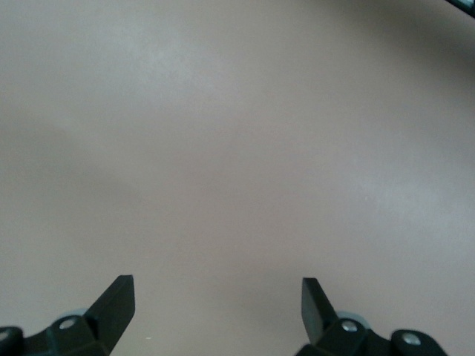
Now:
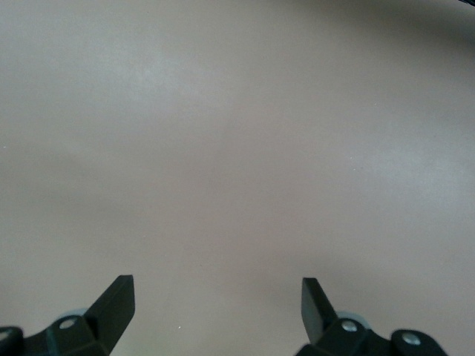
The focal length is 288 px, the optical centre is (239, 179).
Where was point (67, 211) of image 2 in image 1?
[46, 191]
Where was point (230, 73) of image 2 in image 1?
[251, 71]
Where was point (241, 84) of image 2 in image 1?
[261, 86]
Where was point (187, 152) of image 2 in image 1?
[190, 149]
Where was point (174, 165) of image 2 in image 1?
[172, 161]
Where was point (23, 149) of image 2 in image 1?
[7, 114]
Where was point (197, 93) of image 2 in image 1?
[212, 87]
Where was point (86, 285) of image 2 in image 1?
[52, 277]
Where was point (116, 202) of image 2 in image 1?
[102, 191]
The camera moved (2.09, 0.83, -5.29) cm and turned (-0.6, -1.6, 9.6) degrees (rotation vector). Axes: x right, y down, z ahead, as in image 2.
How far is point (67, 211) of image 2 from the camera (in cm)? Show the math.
Same point in image 1: (46, 191)
Lens distortion: small
Corrected for the turn = (46, 191) rotated by (0.6, 1.6, -9.6) degrees = (62, 219)
Parallax in y = 219 − 211 = 8 px, too small to triangulate
Depth by eye ≈ 58.1 cm
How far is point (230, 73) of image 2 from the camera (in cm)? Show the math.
Same point in image 1: (251, 71)
Lens distortion: small
Corrected for the turn = (251, 71) rotated by (0.6, 1.6, -9.6) degrees = (241, 66)
Parallax in x = 241 − 230 = 11 px
Pixels from centre = 241 − 239 = 2 px
Depth = (focal length × move right − pixels from centre × move ahead) ÷ parallax = (288 × 2.09 − 2 × (-5.29)) ÷ 11 = (601.92 − (-10.58)) ÷ 11 = 612.5 ÷ 11 = 55.7 cm
